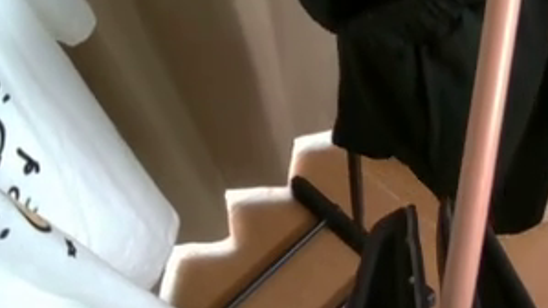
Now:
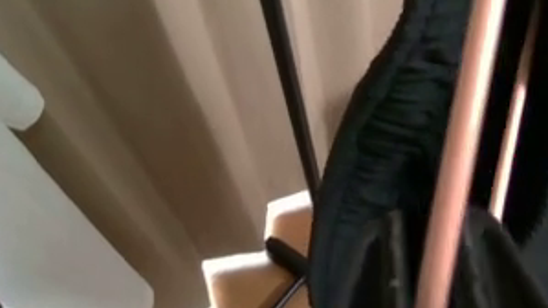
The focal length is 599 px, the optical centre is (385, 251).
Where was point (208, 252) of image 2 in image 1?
[233, 182]
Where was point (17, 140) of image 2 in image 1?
[66, 56]
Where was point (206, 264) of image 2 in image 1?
[229, 194]
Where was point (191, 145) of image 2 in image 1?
[232, 76]
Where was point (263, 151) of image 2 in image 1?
[300, 88]
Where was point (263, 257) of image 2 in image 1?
[286, 193]
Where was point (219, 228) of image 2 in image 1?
[248, 161]
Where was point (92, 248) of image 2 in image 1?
[128, 171]
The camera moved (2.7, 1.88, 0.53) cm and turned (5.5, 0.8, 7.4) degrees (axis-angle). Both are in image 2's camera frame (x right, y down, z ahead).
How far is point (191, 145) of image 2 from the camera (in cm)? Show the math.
In image 1: (232, 76)
Lens distortion: small
Corrected for the turn = (232, 76) rotated by (-5.5, -0.8, -7.4) degrees = (209, 157)
Disparity in x = 209 - 191 = 18 px
Pixels from centre = 209 - 385 = -176 px
Depth = (focal length × move right - pixels from centre × move ahead) / disparity = (599 × 2.7 - (-176) × 0.53) / 18 = (1617.3 - (-93.28)) / 18 = 1710.58 / 18 = 95.0 cm
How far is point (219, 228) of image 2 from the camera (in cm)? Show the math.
In image 1: (248, 161)
Lens distortion: small
Corrected for the turn = (248, 161) rotated by (-5.5, -0.8, -7.4) degrees = (234, 238)
Disparity in x = 234 - 219 = 15 px
Pixels from centre = 234 - 385 = -151 px
Depth = (focal length × move right - pixels from centre × move ahead) / disparity = (599 × 2.7 - (-151) × 0.53) / 15 = (1617.3 - (-80.03)) / 15 = 1697.33 / 15 = 113.2 cm
